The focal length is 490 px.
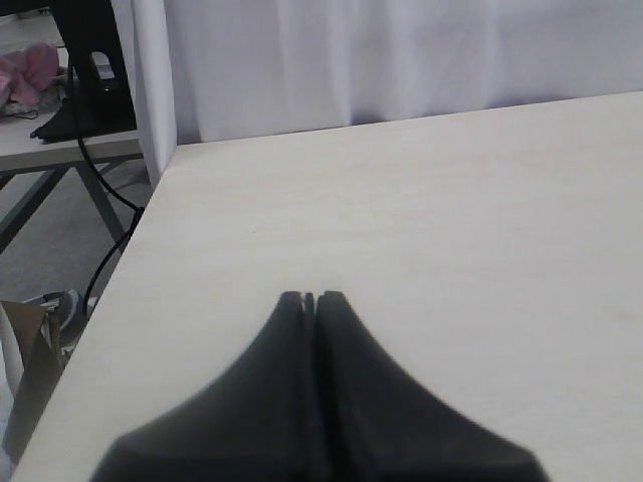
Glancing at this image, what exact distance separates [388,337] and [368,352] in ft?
0.932

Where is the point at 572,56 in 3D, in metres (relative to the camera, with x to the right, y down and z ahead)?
(0.336, -0.216, 0.665)

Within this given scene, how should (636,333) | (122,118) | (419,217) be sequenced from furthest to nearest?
(122,118) → (419,217) → (636,333)

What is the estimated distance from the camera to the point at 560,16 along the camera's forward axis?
638mm

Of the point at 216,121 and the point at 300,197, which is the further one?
the point at 216,121

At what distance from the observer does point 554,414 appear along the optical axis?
0.978 feet

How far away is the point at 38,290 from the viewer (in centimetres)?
156.8

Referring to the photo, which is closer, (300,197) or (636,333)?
(636,333)

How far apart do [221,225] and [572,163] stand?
0.379 meters

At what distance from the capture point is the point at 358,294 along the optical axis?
0.403 m

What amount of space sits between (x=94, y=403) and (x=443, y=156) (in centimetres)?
43.1

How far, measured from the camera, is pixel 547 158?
0.550 m

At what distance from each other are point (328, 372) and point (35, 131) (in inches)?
33.59

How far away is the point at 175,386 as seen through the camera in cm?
34.8

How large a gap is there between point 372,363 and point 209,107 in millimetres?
626

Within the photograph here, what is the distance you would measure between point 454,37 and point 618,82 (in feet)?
0.795

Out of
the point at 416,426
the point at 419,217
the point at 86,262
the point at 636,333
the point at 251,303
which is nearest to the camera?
the point at 416,426

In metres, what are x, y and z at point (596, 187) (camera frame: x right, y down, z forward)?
(0.272, -0.031, 0.492)

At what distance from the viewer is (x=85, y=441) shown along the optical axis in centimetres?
31.9

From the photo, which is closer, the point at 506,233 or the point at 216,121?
the point at 506,233

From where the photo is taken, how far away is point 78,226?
73.36 inches

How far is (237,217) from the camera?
522mm

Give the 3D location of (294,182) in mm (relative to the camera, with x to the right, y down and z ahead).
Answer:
(-29, -42, 571)
